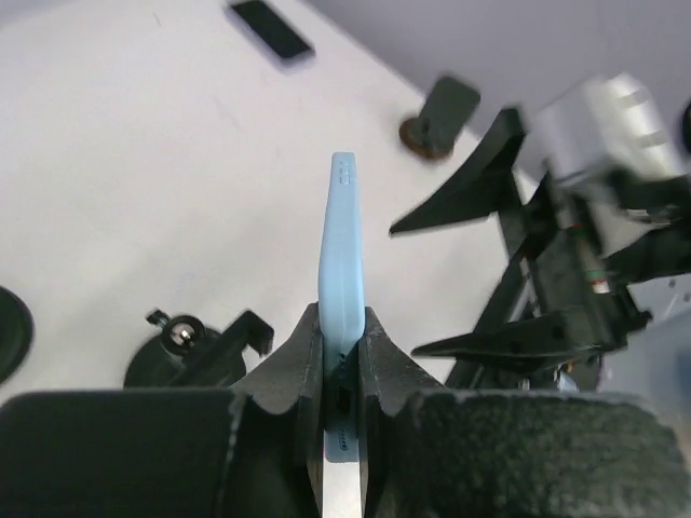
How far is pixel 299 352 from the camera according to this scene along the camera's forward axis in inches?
3.92

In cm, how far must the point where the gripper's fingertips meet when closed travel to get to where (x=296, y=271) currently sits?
35.2

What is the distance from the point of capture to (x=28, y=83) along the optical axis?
1.599ft

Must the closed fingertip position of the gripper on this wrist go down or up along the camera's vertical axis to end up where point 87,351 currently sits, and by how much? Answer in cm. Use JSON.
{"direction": "down", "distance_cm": 6.3}

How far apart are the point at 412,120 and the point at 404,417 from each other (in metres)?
0.625

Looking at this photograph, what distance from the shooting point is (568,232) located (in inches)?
8.18

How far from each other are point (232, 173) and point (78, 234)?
0.600ft

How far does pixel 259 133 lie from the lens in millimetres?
562

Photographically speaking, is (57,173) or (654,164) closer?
(654,164)

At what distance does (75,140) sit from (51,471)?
1.817ft

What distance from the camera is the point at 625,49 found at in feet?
1.836

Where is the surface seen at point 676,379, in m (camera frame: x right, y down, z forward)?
(0.480, 0.166, 0.612)

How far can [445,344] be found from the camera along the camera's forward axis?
0.265 meters

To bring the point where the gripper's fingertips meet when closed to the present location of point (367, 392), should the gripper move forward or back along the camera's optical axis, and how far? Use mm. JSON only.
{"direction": "back", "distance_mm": 73}

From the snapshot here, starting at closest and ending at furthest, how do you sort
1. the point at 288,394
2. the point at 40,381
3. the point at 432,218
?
the point at 288,394 < the point at 432,218 < the point at 40,381

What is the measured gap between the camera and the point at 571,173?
0.542 ft

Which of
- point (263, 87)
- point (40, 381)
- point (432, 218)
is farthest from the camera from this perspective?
point (263, 87)

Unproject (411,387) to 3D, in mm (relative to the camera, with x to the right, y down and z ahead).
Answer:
(12, 23, 78)

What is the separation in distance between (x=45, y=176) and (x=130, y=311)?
0.587 ft

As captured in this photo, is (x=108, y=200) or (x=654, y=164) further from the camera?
(x=108, y=200)

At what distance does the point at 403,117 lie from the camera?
2.171 ft

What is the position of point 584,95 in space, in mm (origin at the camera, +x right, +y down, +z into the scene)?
(92, -66, 163)

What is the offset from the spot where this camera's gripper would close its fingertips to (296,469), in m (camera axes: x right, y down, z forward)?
(-0.006, 0.012, -0.090)

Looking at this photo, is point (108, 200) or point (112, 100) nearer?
point (108, 200)

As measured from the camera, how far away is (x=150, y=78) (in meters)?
0.543

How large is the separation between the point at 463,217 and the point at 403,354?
0.226m

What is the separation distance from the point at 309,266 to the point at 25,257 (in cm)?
28.6
